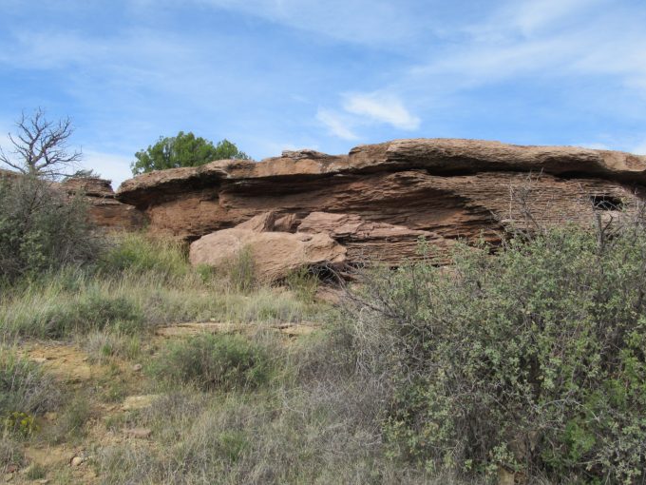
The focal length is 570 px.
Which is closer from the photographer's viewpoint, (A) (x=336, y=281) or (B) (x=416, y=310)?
(B) (x=416, y=310)

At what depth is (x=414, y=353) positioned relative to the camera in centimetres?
446

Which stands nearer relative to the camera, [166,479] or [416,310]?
[166,479]

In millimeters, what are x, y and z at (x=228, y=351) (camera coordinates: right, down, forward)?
(-899, 1037, 5427)

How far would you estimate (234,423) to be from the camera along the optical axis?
14.9 ft

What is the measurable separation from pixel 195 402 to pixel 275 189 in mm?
6472

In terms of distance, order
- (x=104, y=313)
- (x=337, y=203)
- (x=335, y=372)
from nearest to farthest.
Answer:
1. (x=335, y=372)
2. (x=104, y=313)
3. (x=337, y=203)

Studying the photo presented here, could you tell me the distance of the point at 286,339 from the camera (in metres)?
6.29

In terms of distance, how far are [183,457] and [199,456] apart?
0.11 m

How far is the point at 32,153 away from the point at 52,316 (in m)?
9.26

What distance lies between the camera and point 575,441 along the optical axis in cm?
372

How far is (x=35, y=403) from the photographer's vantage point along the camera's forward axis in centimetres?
470

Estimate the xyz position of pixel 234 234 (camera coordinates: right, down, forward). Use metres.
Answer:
(-1.61, -0.15, 10.32)

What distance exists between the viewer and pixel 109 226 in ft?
40.3

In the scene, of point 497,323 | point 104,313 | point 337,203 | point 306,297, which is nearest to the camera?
point 497,323

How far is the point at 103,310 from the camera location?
6431 millimetres

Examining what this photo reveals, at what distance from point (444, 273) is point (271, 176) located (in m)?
6.08

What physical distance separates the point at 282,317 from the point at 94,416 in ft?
9.08

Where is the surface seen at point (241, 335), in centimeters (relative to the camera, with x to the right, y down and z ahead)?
(-87, 100, 614)

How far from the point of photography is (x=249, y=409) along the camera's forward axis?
4786mm

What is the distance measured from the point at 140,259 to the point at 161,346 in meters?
3.99

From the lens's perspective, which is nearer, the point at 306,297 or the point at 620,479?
the point at 620,479

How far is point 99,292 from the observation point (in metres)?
7.05
